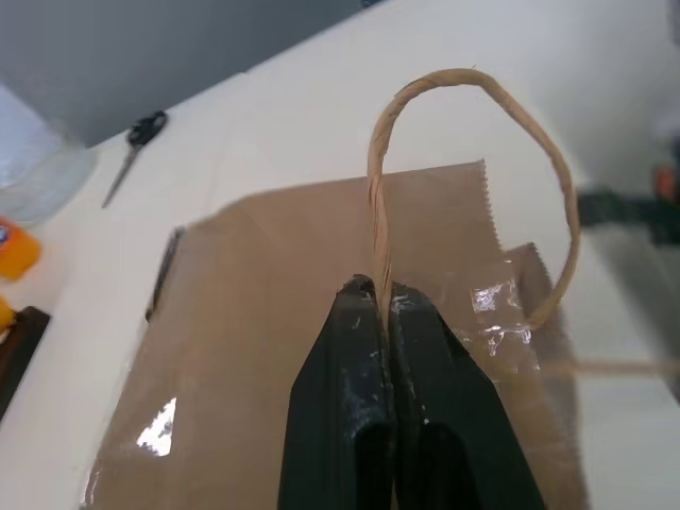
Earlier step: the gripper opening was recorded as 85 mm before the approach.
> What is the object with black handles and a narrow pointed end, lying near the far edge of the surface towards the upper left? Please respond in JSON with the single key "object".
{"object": "scissors"}
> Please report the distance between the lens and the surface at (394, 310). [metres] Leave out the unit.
0.078
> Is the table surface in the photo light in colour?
Yes, it is light.
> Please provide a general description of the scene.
A dark two-fingered gripper extends over a pale work surface, with a curved tan cord rising from between its fingers. Beneath it lies a brown sheet with a glossy finish and some clear tape near its right side. Several other items, some of them blurred, are placed around the edges of the surface.
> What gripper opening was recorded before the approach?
The recorded gripper opening was 85 mm.
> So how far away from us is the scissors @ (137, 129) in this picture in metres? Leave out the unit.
0.557
